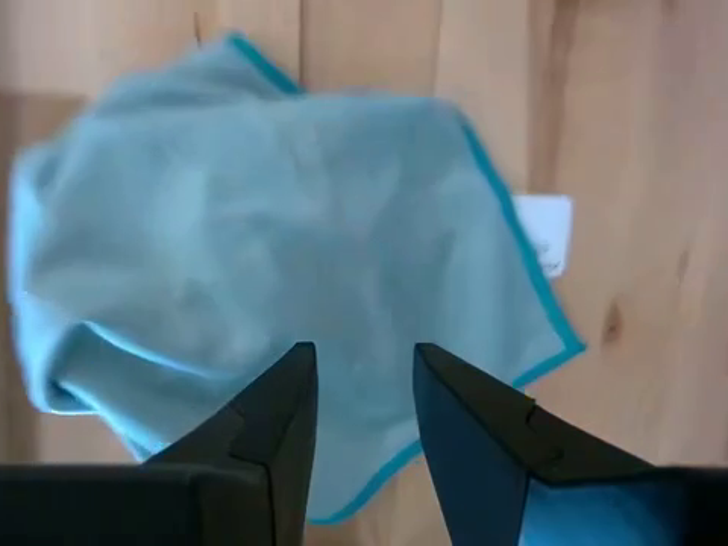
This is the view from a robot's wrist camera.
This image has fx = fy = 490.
i need the depth for point (46, 367)
Use cm. A rough figure will do. Number only.
18
Is point (176, 304) out past 30 cm from the camera? (yes/no)
no
what depth is point (47, 416) at
Use cm. A rough figure will do. Number only.
20
Any idea how far point (47, 416) is from point (46, 367)? Use cm. A rough figure will do. Number only.
4
